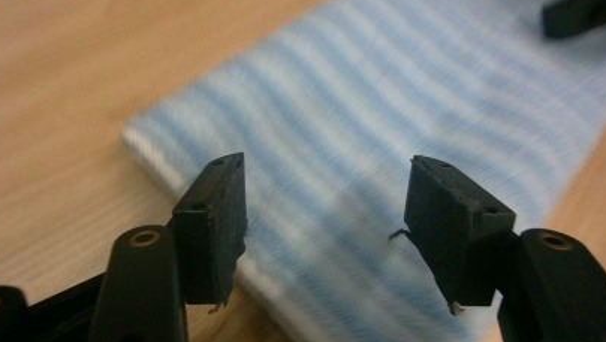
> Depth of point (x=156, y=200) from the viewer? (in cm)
Roughly 12.2 cm from the viewpoint.
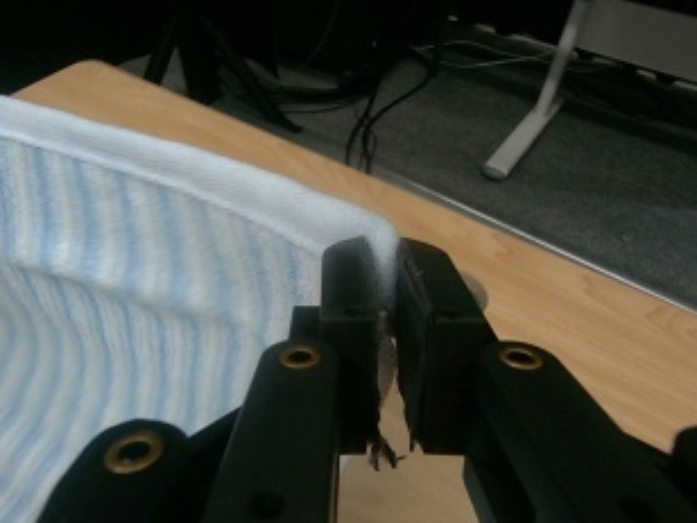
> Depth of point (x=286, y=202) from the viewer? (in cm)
Roughly 11.9 cm from the viewpoint.
